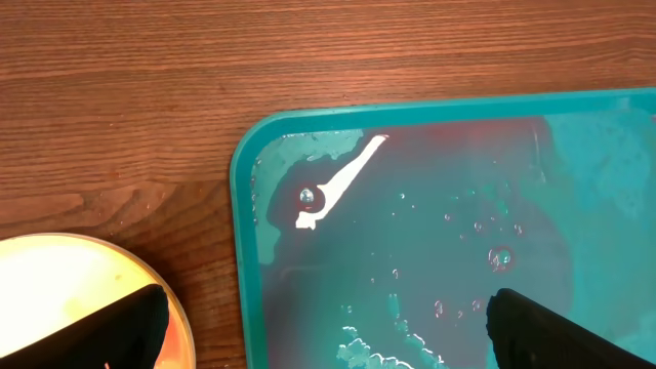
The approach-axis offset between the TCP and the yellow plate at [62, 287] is 4 in.
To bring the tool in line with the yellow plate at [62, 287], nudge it left.
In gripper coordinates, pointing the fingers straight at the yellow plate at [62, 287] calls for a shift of 7 in to the left and 4 in down.
